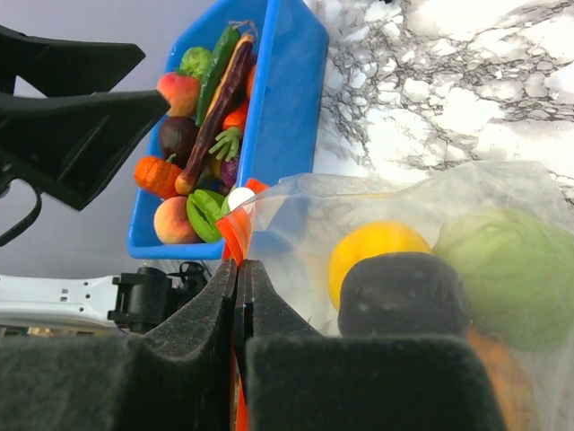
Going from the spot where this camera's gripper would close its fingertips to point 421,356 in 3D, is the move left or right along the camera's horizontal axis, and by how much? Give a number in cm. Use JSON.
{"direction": "right", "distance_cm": 2.9}

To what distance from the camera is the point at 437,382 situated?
0.106 ft

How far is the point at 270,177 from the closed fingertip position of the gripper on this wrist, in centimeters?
29.7

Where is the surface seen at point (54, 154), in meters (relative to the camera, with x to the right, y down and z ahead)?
(-0.132, -0.034, 0.210)

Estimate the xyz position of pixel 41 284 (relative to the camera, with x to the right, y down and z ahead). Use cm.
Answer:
(-32.2, 9.0, 48.5)

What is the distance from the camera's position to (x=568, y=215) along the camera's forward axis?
298mm

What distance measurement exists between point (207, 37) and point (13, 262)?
547 millimetres

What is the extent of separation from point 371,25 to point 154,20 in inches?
14.76

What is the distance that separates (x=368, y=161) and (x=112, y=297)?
36.8 cm

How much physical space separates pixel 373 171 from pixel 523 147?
0.148m

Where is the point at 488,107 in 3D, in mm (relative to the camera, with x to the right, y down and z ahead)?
(183, -99, 366)

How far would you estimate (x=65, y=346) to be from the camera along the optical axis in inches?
1.26

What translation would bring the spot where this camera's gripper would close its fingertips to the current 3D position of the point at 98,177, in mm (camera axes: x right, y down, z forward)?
(-99, -43, 83)

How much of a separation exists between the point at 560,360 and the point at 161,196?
1.638ft

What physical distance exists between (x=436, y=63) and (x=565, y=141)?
0.520 ft

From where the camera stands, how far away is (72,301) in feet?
1.588

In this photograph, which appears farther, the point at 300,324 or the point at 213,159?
the point at 213,159

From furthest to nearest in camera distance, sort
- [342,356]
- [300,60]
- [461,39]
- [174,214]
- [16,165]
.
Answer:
[174,214] > [300,60] > [461,39] > [16,165] > [342,356]

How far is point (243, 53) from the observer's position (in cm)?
56.4

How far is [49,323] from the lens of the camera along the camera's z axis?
0.479 metres

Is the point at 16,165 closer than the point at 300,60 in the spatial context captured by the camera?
Yes

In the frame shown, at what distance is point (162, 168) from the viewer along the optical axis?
566 mm

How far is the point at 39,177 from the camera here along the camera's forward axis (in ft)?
0.668

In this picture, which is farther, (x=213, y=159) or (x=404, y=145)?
(x=213, y=159)

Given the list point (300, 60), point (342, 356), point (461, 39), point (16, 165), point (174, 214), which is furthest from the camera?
point (174, 214)

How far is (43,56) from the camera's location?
26.0 cm

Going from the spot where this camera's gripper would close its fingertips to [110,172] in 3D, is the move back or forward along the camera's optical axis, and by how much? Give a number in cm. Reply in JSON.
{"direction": "forward", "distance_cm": 8.5}
